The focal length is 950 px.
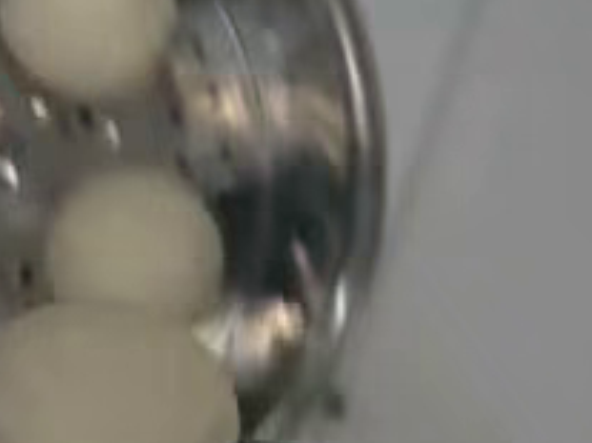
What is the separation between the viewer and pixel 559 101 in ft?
2.235

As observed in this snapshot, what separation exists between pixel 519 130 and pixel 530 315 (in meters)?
0.148

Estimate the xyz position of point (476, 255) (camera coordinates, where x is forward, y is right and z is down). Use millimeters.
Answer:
(658, 111, 23)

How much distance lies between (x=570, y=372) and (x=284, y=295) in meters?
0.233

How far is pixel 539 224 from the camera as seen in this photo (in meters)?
0.634

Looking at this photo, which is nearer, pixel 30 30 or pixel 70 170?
pixel 30 30

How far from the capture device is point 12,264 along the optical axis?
1.198 ft

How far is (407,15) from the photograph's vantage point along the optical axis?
27.66 inches

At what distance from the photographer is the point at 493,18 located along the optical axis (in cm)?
75.1

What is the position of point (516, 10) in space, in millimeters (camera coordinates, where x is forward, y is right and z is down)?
(755, 154, -155)

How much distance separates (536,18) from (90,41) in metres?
0.481

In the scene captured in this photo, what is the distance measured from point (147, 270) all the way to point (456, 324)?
0.340m

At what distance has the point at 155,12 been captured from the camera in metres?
0.347

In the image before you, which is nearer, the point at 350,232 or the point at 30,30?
the point at 30,30

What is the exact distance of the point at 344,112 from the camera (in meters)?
0.406

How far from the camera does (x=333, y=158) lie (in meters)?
0.405

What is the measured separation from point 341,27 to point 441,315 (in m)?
0.294

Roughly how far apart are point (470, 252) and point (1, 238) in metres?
0.376

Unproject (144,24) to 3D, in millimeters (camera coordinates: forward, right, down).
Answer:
(341, -55, -72)

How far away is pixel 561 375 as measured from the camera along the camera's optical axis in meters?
0.565
